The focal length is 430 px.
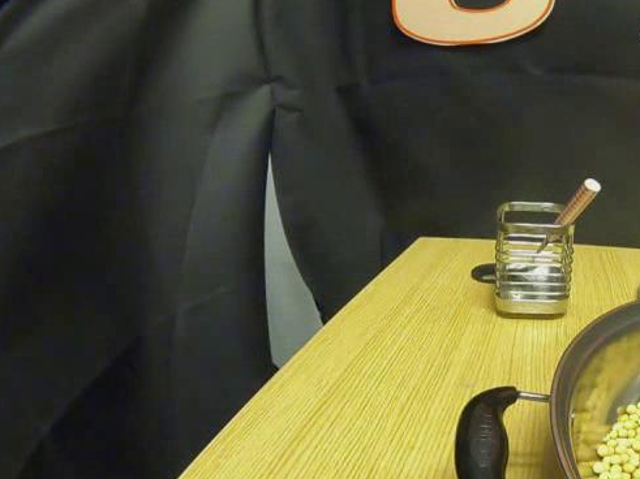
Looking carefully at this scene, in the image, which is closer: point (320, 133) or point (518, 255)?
point (518, 255)

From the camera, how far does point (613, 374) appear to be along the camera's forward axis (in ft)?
0.597

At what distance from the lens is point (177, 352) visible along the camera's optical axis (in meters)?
0.626

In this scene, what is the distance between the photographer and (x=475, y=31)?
566 mm

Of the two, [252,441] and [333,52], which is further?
[333,52]

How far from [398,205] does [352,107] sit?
0.225 meters

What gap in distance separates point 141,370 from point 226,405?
0.176m

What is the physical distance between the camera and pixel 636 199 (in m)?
0.509

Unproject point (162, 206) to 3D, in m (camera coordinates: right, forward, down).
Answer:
(-0.253, 0.623, -0.067)

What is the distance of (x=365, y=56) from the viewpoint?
68.3cm

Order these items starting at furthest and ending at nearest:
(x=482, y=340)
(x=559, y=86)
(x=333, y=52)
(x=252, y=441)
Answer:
(x=333, y=52) > (x=559, y=86) > (x=482, y=340) > (x=252, y=441)

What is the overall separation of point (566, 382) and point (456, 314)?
0.204m

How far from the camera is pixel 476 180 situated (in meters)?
0.653

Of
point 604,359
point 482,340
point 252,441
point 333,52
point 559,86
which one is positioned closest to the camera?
point 604,359

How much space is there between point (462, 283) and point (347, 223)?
0.392m

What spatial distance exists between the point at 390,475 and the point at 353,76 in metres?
0.707

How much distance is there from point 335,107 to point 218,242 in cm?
33.4

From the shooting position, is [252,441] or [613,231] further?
[613,231]

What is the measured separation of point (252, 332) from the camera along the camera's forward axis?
0.713 m

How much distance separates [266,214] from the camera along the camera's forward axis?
0.801 m

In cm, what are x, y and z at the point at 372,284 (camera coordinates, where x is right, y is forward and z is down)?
(5.7, 45.3, 5.6)

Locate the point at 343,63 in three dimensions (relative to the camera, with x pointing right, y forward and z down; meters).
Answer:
(0.010, 0.714, -0.367)

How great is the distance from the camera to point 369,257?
2.660ft
